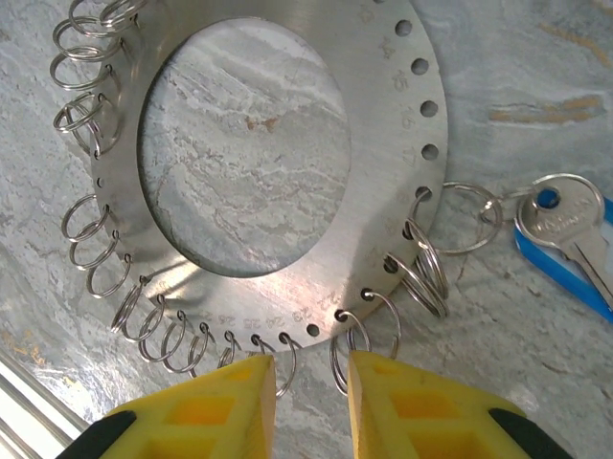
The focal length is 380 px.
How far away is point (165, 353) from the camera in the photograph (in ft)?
0.51

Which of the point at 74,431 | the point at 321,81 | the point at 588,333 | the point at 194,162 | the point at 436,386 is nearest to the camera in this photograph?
the point at 436,386

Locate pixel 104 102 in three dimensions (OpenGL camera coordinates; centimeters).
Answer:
(-8.3, 5.2, -15.2)

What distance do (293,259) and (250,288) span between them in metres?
0.02

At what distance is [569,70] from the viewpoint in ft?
0.29

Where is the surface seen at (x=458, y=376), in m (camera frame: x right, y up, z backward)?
(0.044, -0.043, -0.108)

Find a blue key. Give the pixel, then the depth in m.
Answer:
(561, 222), 0.091 m

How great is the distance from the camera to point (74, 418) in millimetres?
193

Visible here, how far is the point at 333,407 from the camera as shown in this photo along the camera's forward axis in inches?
4.99

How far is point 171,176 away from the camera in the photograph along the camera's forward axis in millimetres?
143

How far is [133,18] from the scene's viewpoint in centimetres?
14.0

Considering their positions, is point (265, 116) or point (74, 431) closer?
point (265, 116)

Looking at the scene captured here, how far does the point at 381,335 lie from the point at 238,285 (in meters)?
0.05

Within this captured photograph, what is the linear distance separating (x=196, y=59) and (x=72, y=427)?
0.645 ft

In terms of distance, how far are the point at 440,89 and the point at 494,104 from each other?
1.4cm

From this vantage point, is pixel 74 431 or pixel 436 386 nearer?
pixel 436 386

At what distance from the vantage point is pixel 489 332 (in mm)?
103

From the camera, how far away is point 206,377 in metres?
0.08

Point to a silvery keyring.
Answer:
[388,163]
